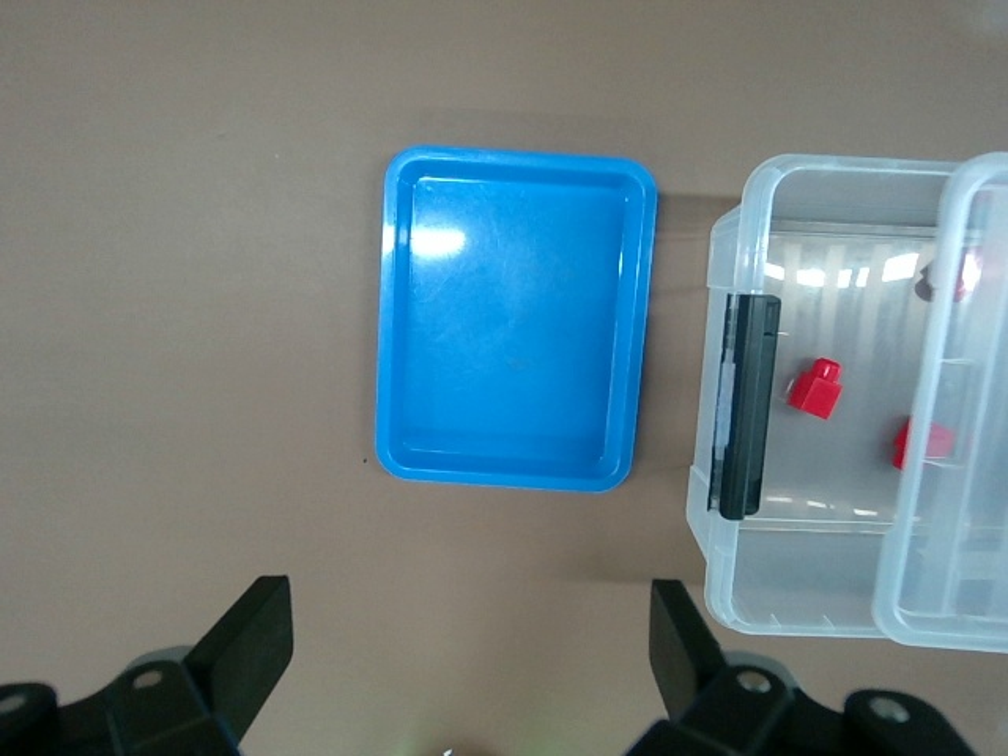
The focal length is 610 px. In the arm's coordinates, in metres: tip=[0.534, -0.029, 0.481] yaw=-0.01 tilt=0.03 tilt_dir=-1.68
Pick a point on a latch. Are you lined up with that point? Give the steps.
Latch: pixel (750, 407)
Spot straight below the gripper: (501, 390)
Offset right in the image ≈ 0.195 m
Offset up in the image ≈ 0.005 m, after correcting for the viewing angle (in raw pixels, the point is below the landing spot)
Image right, in the arm's axes = (cos(yaw), sin(yaw)) = (cos(-0.01), sin(-0.01)) = (1.000, -0.010)
Image up, in the arm's axes = (-sin(yaw), cos(yaw)) = (0.010, 1.000)
Move = offset right · image right + offset up · image up = 0.195 · (1.000, -0.010) + 0.005 · (0.010, 1.000) = (0.195, 0.003) m
New position = tip + move = (0.534, -0.029) + (0.195, 0.003) = (0.729, -0.026) m
Length of the move = √(0.195² + 0.003²) = 0.195 m
Lined up (within 0.02 m)? 0.195 ≥ 0.02, so no
